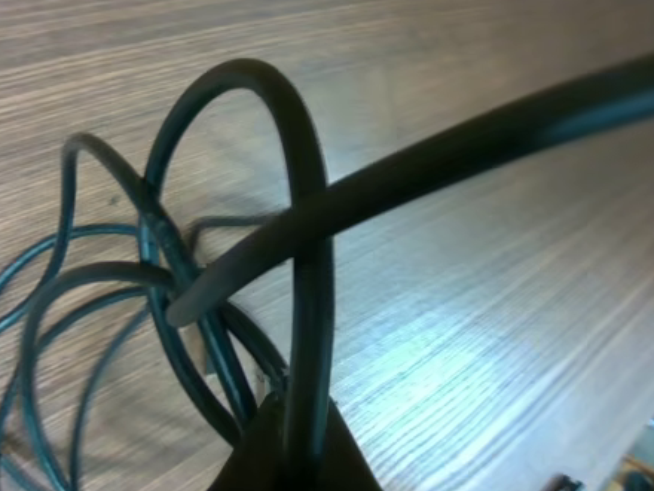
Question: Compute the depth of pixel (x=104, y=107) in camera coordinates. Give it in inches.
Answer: 10.0 in

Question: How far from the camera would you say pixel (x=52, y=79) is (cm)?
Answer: 23.8 cm

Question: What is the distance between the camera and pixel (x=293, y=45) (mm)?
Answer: 316 mm

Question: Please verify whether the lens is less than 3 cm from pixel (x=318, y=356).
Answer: no

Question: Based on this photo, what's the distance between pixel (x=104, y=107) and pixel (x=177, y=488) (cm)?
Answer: 22.2 cm

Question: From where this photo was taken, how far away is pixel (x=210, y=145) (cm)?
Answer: 28.6 cm

